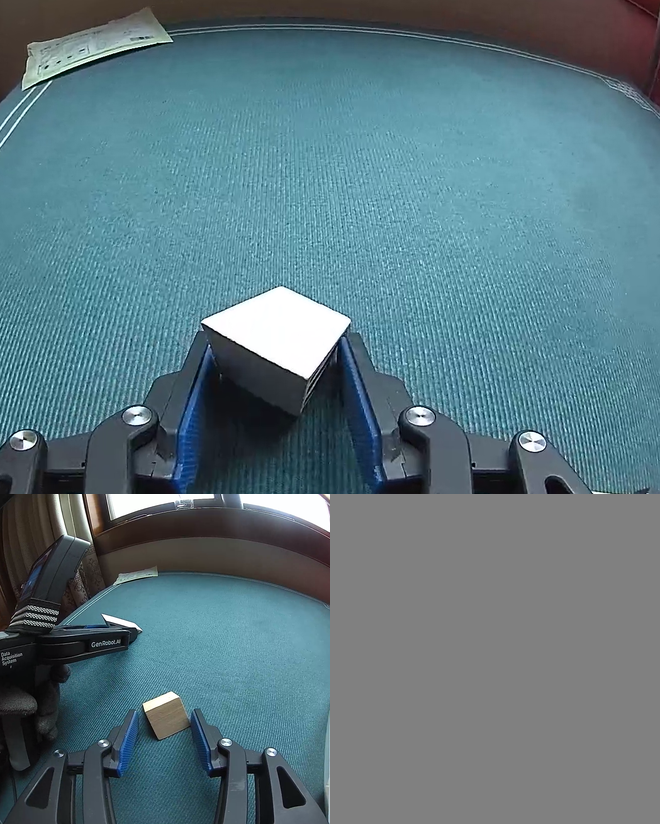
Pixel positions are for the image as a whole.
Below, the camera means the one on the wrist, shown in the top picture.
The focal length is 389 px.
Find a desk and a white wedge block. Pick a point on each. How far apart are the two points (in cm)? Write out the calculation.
Desk: at (402, 168), depth ≈ 19.5 cm
White wedge block: at (276, 338), depth ≈ 9.8 cm
Gap across the image ≈ 9.2 cm
Depth gap = 19.5 - 9.8 = 9.7 cm
Total distance = √(gap across the image² + depth gap²) = √(9.2² + 9.7²) = 13.4 cm
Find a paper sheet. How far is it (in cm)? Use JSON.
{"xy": [96, 46], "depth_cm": 30.5}
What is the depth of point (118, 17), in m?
0.381
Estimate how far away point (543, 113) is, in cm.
24.7
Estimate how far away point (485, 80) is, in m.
0.274
